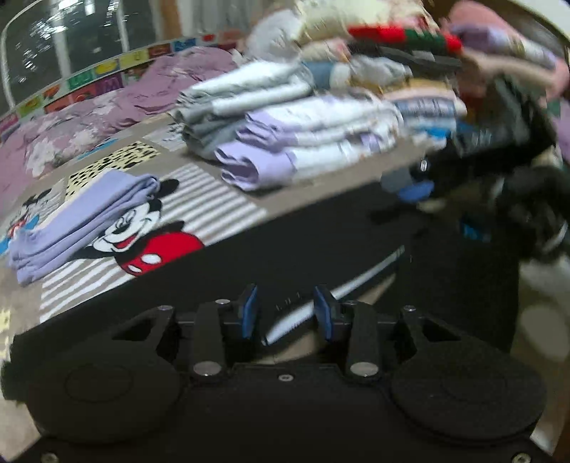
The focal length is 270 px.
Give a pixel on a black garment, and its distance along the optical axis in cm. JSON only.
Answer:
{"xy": [320, 242], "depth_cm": 23.1}

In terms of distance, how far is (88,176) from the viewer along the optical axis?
558mm

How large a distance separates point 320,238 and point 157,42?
5.468ft

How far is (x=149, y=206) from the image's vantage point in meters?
0.331

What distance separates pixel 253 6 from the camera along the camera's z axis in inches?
53.00

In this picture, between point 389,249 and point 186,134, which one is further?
point 186,134

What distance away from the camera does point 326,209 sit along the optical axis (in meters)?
0.270

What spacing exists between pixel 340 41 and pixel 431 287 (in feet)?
2.866

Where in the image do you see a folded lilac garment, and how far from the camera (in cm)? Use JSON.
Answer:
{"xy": [82, 221], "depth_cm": 29.1}

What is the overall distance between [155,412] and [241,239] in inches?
8.23

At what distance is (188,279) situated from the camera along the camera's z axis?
0.704ft

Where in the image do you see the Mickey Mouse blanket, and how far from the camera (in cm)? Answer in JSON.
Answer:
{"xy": [142, 242], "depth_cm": 26.8}

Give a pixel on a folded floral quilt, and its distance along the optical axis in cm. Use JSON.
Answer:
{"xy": [303, 150], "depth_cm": 30.9}

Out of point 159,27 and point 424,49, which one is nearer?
point 424,49

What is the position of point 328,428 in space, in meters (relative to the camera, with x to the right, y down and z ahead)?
(0.008, 0.040, 0.041)

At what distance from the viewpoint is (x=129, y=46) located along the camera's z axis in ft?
3.458

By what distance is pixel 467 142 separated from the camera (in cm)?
16.4

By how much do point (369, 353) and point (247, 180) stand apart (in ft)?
0.913

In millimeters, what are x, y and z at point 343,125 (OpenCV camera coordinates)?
(79, -141, 336)

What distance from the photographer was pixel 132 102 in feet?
3.295

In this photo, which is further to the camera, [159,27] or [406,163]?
[159,27]
